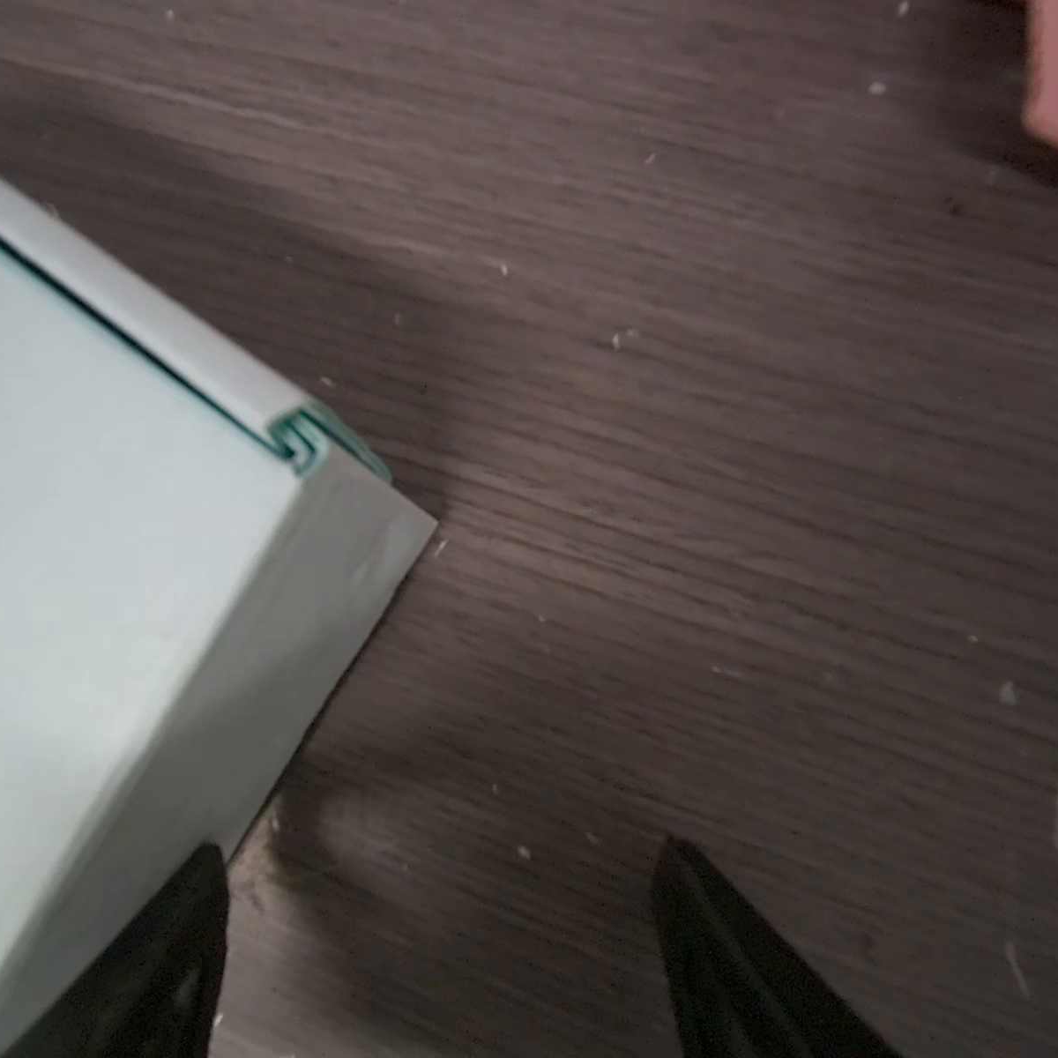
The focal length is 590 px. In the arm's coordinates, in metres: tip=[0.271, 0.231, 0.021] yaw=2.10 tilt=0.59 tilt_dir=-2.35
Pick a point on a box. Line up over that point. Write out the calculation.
Box: at (40, 556)
Spot straight below the gripper: (449, 846)
Error right in the picture ≈ -0.043 m
Error up in the picture ≈ 0.046 m
Picture right, in the arm's axes = (cos(yaw), sin(yaw)) = (cos(2.10), sin(2.10)) = (-0.505, 0.863)
Picture up, in the arm's axes = (-sin(yaw), cos(yaw)) = (-0.863, -0.505)
Move = error right · picture right + error up · picture up = -0.043 · (-0.505, 0.863) + 0.046 · (-0.863, -0.505) = (-0.018, -0.060) m
New position = tip + move = (0.271, 0.231) + (-0.018, -0.060) = (0.253, 0.171) m
Length of the move = √((-0.018)² + (-0.060)²) = 0.063 m
Already lined up (within 0.02 m)? 0.063 ≥ 0.02, so no
